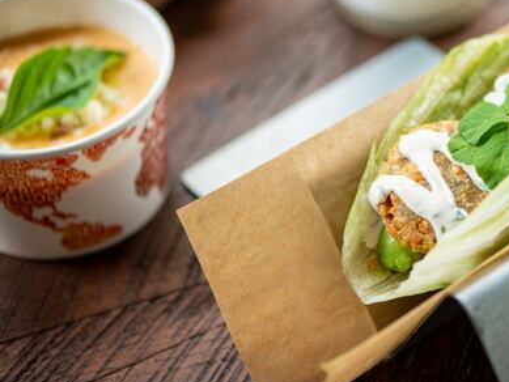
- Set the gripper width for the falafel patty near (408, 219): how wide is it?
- The width of the falafel patty near (408, 219) is 0.052 metres.
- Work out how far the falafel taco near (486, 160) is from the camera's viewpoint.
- The falafel taco near (486, 160) has a depth from the camera of 0.503 metres.
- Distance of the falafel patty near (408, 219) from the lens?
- In camera coordinates, the falafel patty near (408, 219) has a depth of 0.506 metres.
